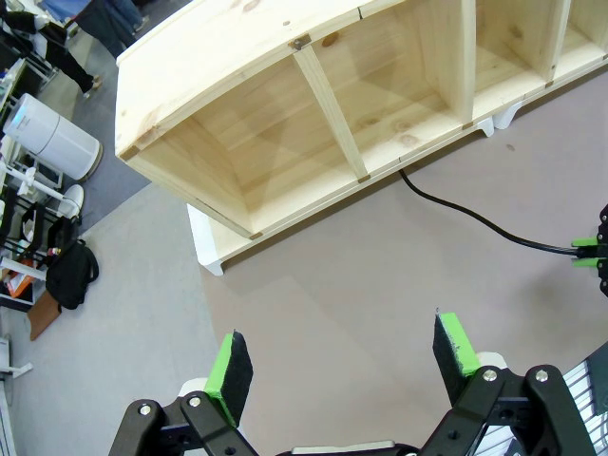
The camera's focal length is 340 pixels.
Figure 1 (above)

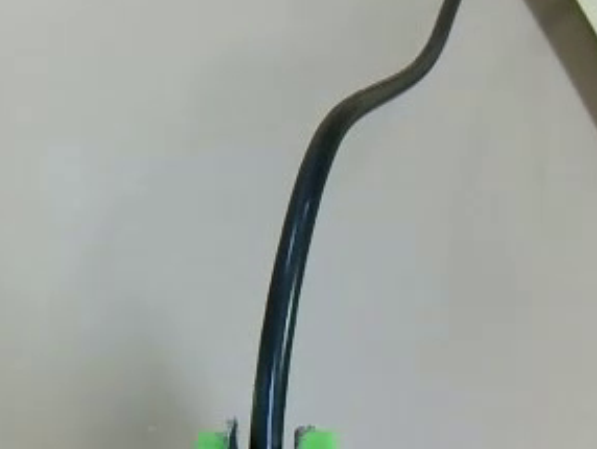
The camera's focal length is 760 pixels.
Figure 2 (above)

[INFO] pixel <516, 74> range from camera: 14 in
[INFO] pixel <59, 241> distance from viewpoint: 12 in
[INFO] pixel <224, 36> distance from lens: 13 in
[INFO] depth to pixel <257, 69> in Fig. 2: 13 in
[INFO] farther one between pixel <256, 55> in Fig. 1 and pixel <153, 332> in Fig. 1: pixel <153, 332> in Fig. 1
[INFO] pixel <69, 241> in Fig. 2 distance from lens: 12 in
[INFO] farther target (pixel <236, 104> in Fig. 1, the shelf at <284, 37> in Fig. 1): pixel <236, 104> in Fig. 1
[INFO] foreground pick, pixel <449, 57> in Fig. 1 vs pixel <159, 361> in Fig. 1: pixel <449, 57> in Fig. 1
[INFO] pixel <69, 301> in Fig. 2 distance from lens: 12 in
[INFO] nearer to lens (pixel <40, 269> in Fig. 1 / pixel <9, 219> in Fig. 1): pixel <9, 219> in Fig. 1
